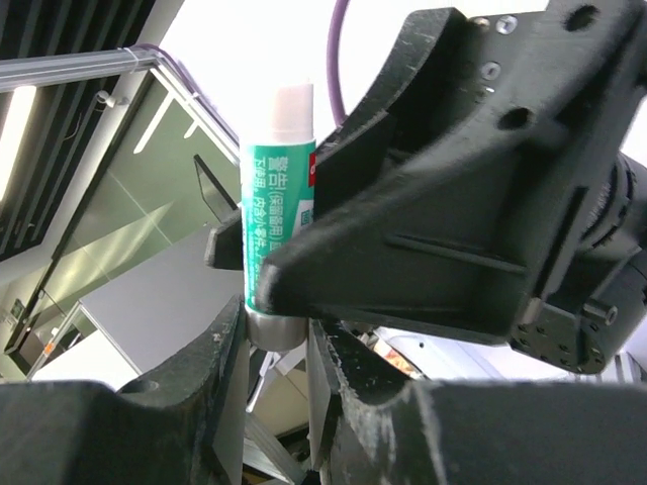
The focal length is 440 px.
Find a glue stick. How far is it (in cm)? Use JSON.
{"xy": [277, 136], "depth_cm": 10.3}
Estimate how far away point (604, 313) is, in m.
0.209
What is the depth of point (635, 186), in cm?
17.6
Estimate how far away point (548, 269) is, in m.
0.132
